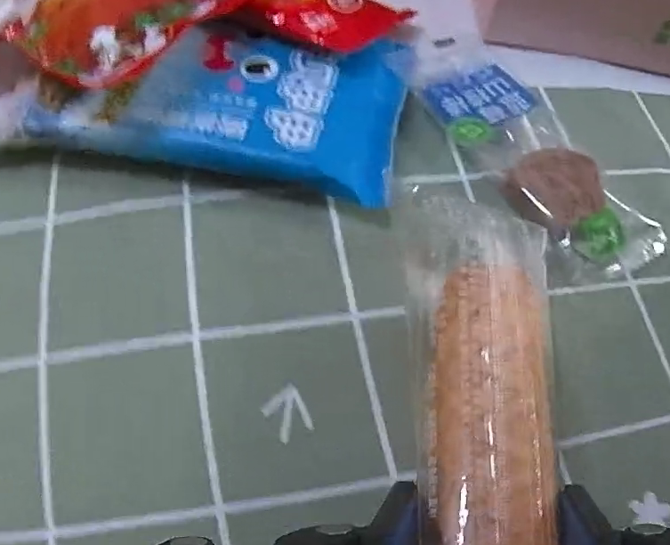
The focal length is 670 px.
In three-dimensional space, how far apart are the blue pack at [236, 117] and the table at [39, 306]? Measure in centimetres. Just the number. 8.6
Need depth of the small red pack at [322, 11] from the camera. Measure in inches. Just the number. 9.5
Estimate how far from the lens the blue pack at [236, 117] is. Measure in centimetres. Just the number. 21.4
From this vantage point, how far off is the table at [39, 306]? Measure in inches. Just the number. 7.5
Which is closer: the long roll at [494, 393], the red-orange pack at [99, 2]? long roll
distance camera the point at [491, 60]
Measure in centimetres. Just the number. 27.1
